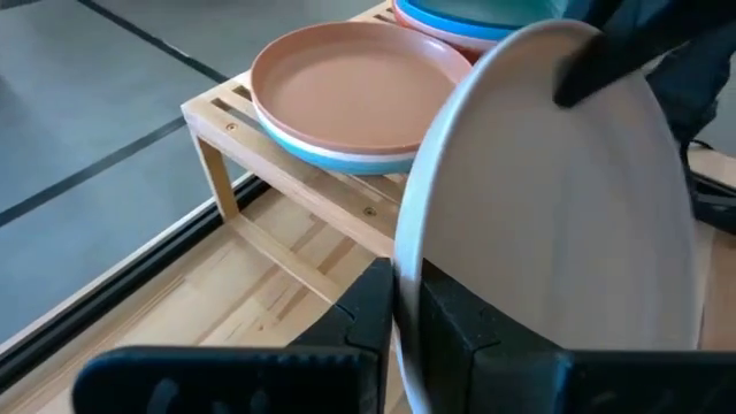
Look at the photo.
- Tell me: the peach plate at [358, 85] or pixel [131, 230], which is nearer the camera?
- the peach plate at [358, 85]
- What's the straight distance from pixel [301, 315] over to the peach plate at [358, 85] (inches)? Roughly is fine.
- 9 in
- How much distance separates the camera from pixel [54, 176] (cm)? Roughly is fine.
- 157 cm
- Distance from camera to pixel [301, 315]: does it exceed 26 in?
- no
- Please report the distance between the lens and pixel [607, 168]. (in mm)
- 187 mm
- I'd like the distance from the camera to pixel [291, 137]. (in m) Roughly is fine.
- 0.26 m
